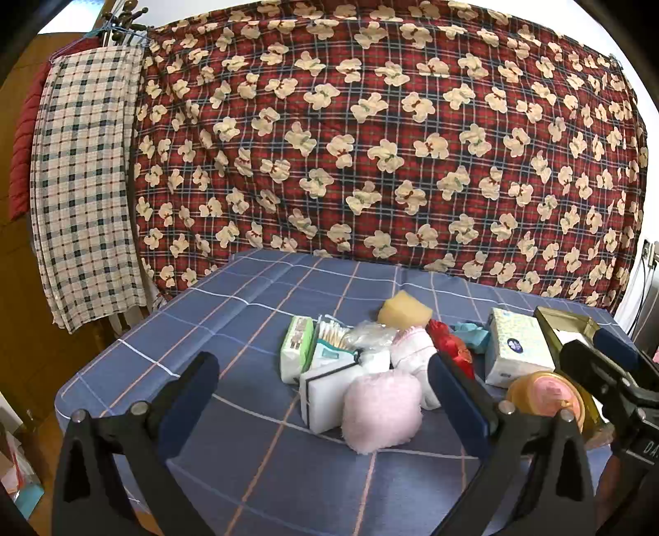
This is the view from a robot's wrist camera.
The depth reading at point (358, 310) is 41 cm.
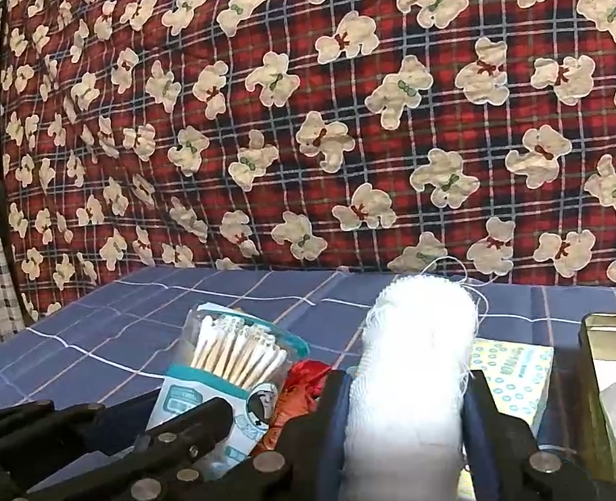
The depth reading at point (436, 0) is 38 cm.
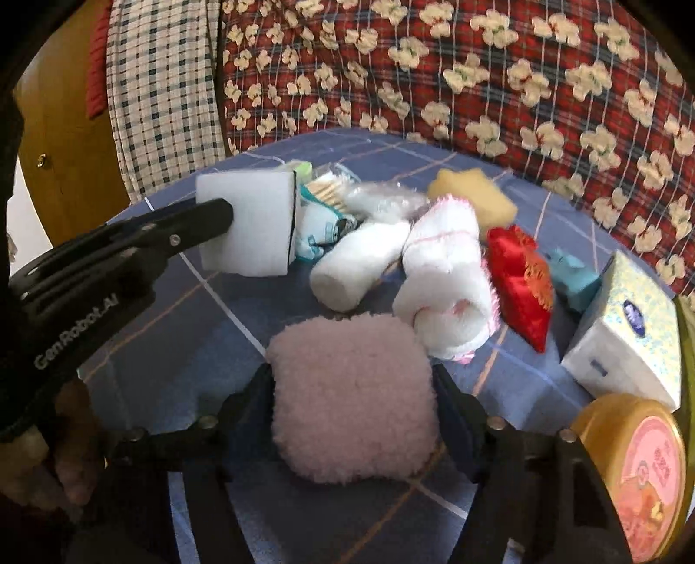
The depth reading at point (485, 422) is 7 cm.
